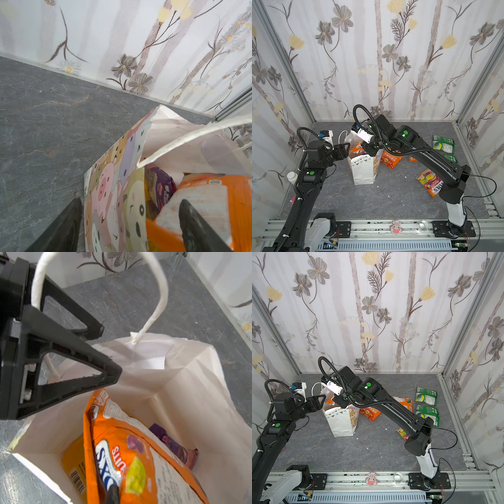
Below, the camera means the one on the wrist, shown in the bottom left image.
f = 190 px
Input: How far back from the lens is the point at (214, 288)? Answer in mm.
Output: 605 mm
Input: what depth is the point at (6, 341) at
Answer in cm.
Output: 10.6 cm
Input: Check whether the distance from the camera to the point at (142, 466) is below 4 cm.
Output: Nope
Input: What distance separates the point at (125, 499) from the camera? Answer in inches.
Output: 3.0 in
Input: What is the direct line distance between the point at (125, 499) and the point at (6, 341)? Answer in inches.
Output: 3.9 in
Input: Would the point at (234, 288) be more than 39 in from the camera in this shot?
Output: Nope
